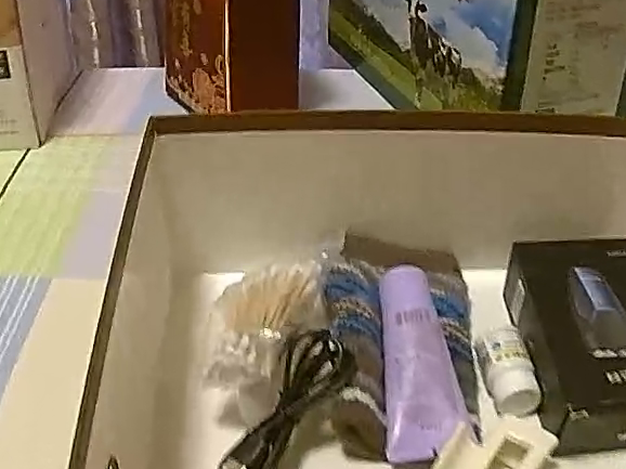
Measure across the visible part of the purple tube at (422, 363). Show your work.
Real size ≈ 3.4 cm
Opposite edges: (384, 365), (451, 362)
Size in pixels = √((451 − 384)² + (365 − 362)²) = 67 px
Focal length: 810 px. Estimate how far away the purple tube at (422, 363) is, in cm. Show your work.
Depth = focal length × real size / size in pixels = 810 × 3.4 / 67 = 41.1 cm
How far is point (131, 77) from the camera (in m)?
0.681
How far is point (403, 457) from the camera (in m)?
0.386
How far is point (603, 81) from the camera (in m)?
0.546
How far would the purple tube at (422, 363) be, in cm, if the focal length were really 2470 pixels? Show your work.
Depth = focal length × real size / size in pixels = 2470 × 3.4 / 67 = 125.3 cm
